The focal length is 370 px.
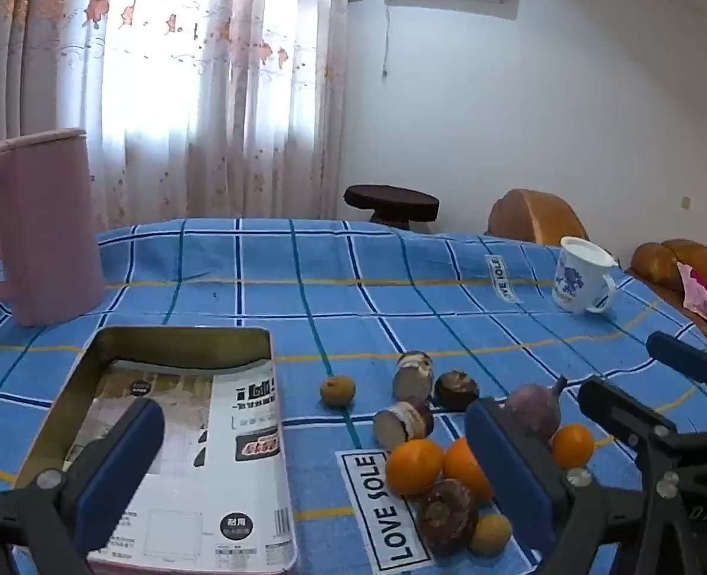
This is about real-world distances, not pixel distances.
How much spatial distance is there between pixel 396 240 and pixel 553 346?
0.265 metres

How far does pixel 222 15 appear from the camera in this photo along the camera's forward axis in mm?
1081

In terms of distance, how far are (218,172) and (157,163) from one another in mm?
295

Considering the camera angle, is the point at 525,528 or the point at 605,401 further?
the point at 605,401

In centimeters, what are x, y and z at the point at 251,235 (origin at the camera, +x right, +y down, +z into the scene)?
(-13.9, -7.2, 48.4)

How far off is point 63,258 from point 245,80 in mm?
1422

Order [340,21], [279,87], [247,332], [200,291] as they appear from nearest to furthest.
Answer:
[247,332]
[200,291]
[279,87]
[340,21]

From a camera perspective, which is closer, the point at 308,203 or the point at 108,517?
the point at 108,517

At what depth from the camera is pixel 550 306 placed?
20.31 inches

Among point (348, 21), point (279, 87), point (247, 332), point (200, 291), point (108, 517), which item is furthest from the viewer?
point (348, 21)

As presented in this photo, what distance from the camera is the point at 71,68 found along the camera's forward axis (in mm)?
651

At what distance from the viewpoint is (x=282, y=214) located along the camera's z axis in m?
2.150

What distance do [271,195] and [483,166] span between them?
1.522 metres

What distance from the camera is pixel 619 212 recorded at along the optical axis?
2177mm

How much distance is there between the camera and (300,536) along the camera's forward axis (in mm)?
170

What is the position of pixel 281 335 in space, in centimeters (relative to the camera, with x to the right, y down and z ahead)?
(-7.2, 4.8, 36.0)

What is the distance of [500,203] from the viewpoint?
6.399 feet

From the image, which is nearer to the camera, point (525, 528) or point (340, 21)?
point (525, 528)

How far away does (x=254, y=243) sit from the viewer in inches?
18.87

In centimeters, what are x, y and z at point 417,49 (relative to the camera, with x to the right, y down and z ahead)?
(51.4, -172.1, 221.5)

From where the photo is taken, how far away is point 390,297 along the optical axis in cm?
46.6

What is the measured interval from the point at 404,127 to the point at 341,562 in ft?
8.834

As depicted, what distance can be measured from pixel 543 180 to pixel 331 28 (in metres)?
1.798
